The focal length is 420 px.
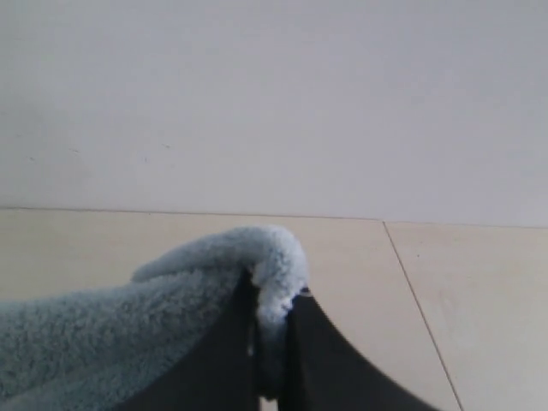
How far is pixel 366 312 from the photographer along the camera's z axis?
21.94 inches

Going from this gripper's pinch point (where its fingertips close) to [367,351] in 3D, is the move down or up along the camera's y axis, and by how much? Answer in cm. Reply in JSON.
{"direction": "down", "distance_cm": 16.7}

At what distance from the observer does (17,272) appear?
0.488 m

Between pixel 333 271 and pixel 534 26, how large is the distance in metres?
0.377

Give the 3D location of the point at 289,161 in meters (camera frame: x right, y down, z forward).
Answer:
(0.023, -0.037, 0.561)

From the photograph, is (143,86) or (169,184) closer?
(143,86)

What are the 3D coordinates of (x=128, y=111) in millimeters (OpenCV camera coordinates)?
(-158, -85, 465)

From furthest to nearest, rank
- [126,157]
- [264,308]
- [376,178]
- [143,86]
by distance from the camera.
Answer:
[376,178]
[126,157]
[143,86]
[264,308]

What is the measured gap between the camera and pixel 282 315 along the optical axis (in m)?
0.091

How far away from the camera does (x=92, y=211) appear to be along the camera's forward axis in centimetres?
57.2

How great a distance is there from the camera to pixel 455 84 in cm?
50.5

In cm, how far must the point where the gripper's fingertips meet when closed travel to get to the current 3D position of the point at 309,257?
48.8

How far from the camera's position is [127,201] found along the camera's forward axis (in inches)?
22.45

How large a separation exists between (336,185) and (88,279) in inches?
13.70

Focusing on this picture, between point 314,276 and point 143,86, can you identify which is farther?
point 314,276

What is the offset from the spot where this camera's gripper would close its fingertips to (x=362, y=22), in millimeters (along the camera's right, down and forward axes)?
(91, -199, 307)

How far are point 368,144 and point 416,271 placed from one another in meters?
0.214

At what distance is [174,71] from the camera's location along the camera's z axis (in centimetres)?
43.6

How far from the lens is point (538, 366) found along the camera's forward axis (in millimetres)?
560

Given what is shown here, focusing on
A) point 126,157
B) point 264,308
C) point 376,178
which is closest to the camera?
point 264,308

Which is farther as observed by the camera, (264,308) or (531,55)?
(531,55)

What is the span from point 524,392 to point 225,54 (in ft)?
1.772

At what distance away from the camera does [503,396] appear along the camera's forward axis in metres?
0.517

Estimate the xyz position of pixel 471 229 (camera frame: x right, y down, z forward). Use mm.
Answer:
(339, 68, 727)

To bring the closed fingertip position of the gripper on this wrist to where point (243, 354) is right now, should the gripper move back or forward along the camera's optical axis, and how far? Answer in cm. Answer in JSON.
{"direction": "back", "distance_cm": 4.5}

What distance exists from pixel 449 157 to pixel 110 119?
451 mm

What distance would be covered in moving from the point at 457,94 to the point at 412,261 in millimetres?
257
